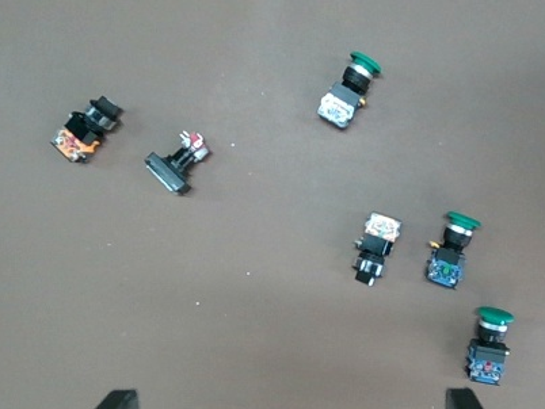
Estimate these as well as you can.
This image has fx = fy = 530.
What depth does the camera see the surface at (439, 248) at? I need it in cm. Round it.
54
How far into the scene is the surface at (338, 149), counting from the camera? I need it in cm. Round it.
58
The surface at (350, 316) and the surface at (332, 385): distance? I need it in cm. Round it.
8
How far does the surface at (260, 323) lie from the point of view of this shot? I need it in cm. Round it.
59
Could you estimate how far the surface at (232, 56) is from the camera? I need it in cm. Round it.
59
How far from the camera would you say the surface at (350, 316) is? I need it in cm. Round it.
57
